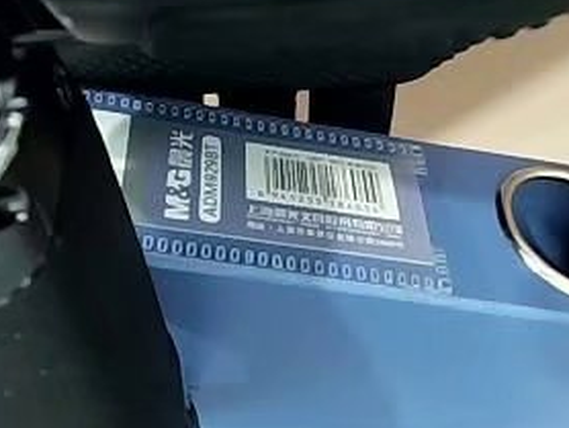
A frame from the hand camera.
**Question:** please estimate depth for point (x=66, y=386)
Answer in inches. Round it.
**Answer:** 2 inches.

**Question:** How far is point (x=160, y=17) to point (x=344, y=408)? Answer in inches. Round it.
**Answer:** 3 inches.

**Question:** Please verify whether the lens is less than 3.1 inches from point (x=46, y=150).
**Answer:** Yes.

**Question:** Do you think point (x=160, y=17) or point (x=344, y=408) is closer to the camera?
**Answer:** Point (x=160, y=17).

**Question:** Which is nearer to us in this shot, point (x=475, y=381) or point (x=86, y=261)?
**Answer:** Point (x=86, y=261).

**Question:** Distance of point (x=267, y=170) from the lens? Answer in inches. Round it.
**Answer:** 4 inches.

